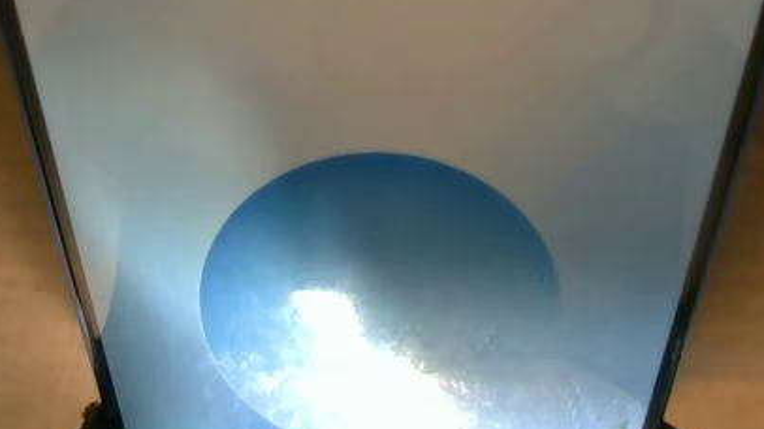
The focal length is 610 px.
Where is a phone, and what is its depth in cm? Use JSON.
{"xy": [388, 106], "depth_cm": 6.3}
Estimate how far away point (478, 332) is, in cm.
7.4
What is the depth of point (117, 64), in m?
0.06
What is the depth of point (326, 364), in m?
0.08
